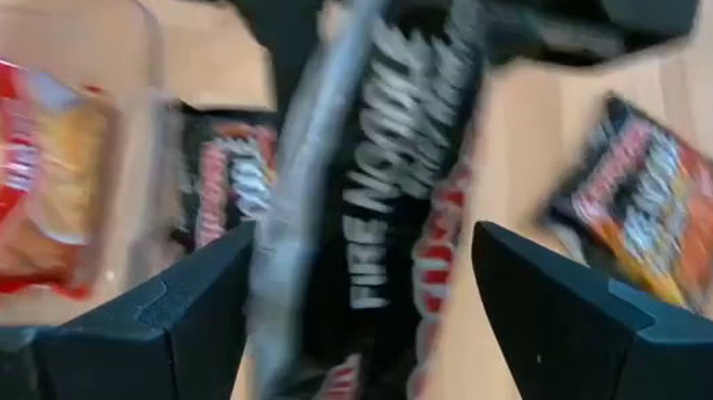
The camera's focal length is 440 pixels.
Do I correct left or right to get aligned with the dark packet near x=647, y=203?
It's right for the dark packet near x=647, y=203.
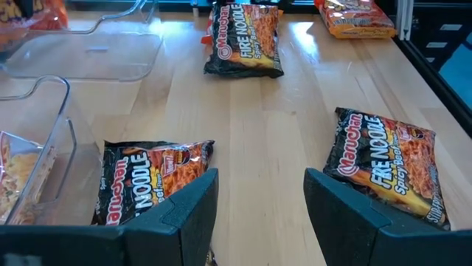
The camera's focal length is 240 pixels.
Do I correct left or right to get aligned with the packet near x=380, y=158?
It's right for the packet near x=380, y=158.
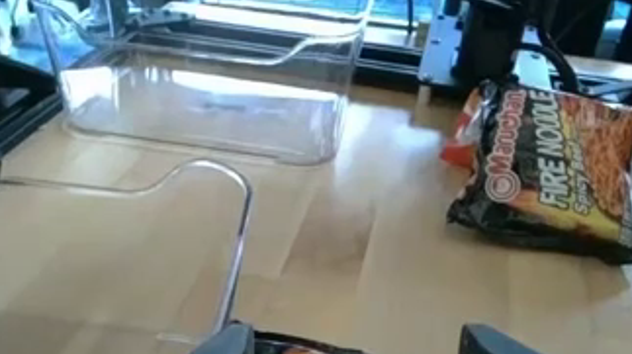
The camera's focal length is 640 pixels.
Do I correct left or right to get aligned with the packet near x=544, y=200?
It's right for the packet near x=544, y=200.
